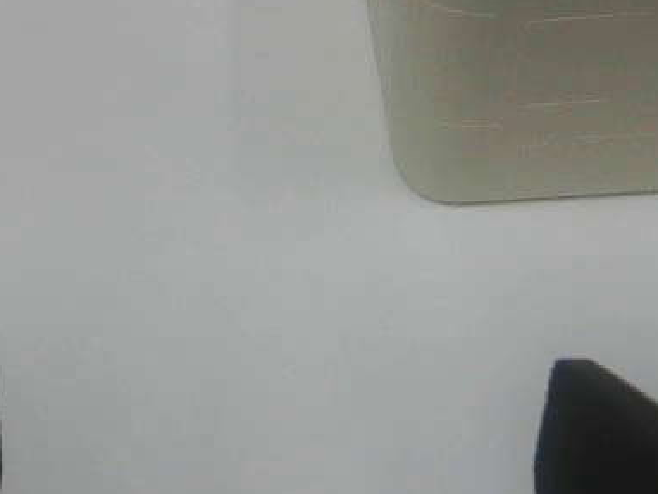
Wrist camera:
- cream bin position in the image: (x=577, y=19)
